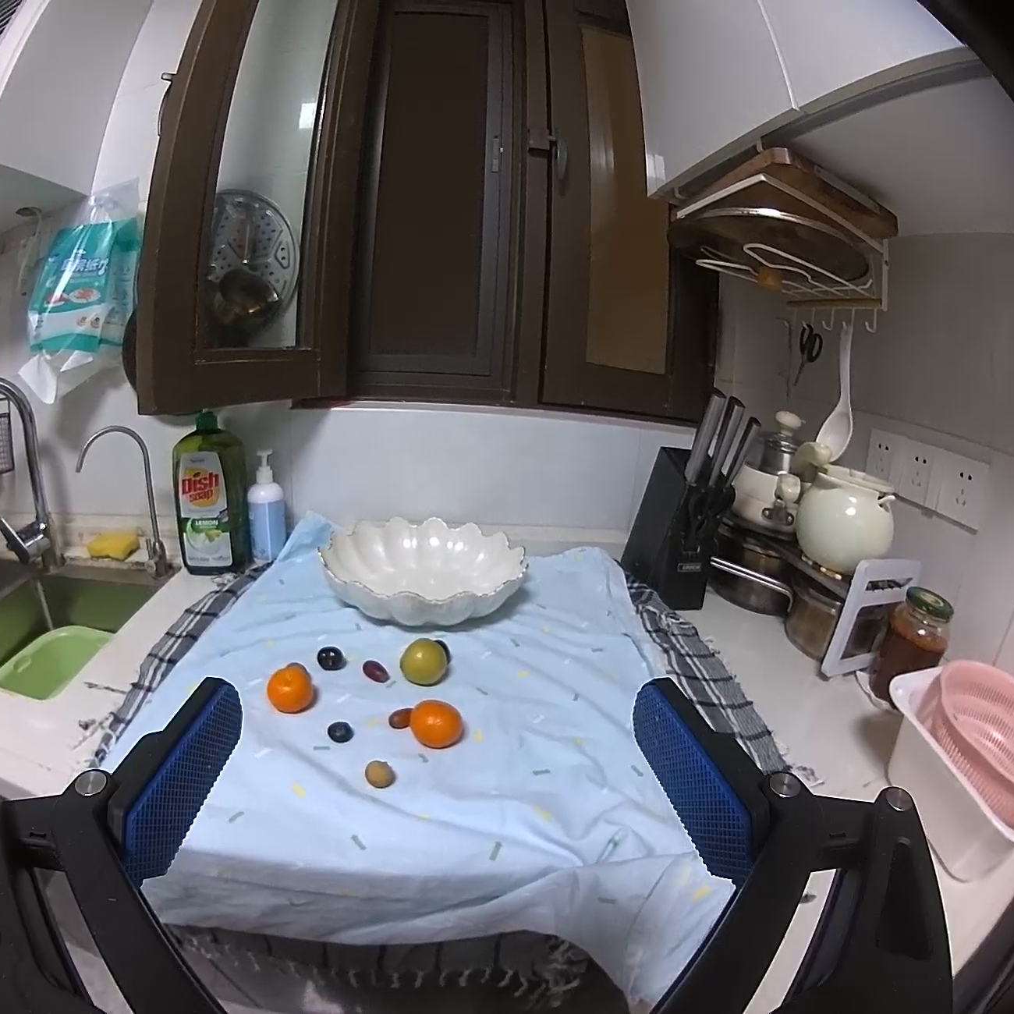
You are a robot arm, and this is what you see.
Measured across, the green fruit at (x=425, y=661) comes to 5.1cm.
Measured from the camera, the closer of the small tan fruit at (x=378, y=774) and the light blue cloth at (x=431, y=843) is the light blue cloth.
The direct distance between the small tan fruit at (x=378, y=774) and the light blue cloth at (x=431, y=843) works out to 7.6cm.
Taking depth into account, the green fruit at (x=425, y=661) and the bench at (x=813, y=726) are 45.3cm apart.
